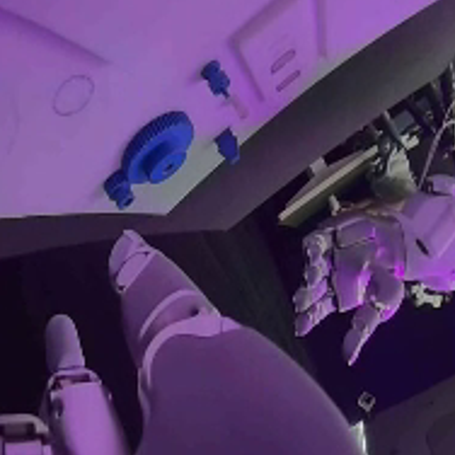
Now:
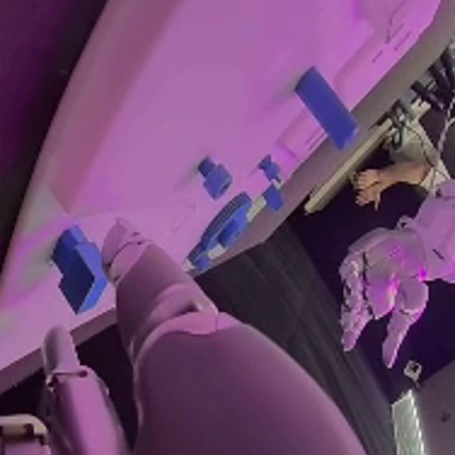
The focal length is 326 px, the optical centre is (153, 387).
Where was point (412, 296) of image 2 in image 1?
[386, 291]
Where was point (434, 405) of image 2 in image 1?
[384, 438]
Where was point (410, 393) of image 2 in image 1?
[361, 423]
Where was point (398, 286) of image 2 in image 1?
[370, 278]
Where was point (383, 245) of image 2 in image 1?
[358, 227]
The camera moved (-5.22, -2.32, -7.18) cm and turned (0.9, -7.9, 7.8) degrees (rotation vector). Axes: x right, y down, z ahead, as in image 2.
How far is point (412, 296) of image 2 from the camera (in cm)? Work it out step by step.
Same point in image 1: (386, 291)
Lens distortion: too large to triangulate
Depth ≈ 31.3 cm
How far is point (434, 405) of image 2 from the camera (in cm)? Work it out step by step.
Same point in image 1: (384, 438)
Lens distortion: too large to triangulate
Depth ≈ 203.4 cm
